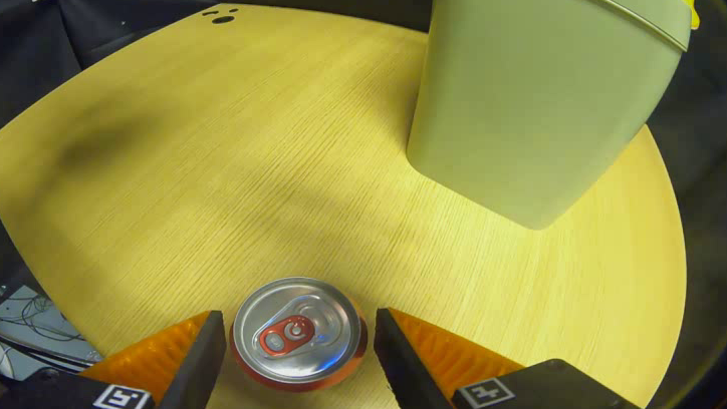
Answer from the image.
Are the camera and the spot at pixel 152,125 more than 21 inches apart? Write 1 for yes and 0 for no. 0
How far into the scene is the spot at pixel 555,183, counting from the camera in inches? approximately 9.2 inches
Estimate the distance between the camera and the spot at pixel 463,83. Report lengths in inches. approximately 8.8 inches
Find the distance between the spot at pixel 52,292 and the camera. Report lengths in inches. approximately 6.8 inches
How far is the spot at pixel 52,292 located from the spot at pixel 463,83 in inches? approximately 15.9 inches
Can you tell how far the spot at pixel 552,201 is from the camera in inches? approximately 9.7 inches
